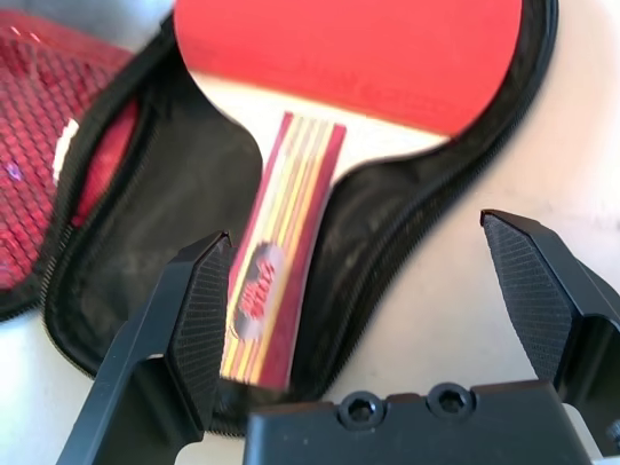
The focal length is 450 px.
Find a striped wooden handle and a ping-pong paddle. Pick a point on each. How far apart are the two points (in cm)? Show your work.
Striped wooden handle: pixel (268, 274), depth: about 16.0 cm
Ping-pong paddle: pixel (355, 49), depth: about 18.7 cm
Offset across the image: about 9.4 cm
Depth offset = 18.7 - 16.0 = 2.7 cm
Distance = sqrt(offset across the image^2 + depth offset^2) = sqrt(9.4^2 + 2.7^2) = 9.8 cm
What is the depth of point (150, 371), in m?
0.077
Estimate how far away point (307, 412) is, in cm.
6.0
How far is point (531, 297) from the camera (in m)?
0.097
